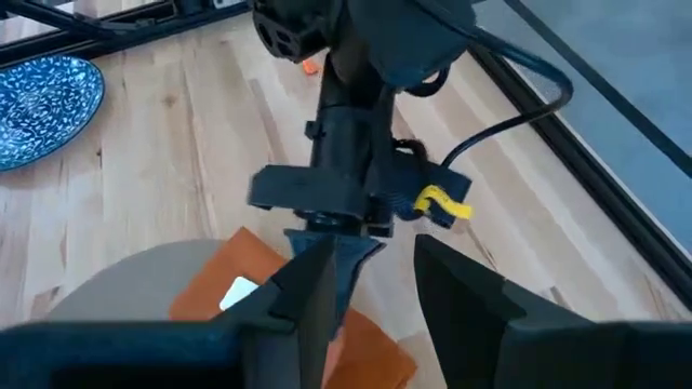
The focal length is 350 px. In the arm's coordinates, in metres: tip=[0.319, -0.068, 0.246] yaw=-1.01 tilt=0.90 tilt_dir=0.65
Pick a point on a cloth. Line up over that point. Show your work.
Cloth: pixel (375, 366)
Where the gripper would land: (385, 349)
Gap right in the image: about -0.010 m
Gap up in the image: about -0.014 m
Image right, in the arm's axes = (cos(yaw), sin(yaw)) = (cos(-1.01), sin(-1.01)) = (0.532, -0.847)
Image up, in the arm's axes = (-sin(yaw), cos(yaw)) = (0.847, 0.532)
Move = gap right * image right + gap up * image up = -0.010 * (0.532, -0.847) + (-0.014) * (0.847, 0.532) = (-0.017, 0.001) m
Goal = tip + move = (0.319, -0.068) + (-0.017, 0.001) = (0.302, -0.067) m
Distance to move = sqrt((-0.017)^2 + 0.001^2) = 0.017 m
Lined up to begin with (within 0.02 m)? 0.017 < 0.02, so yes
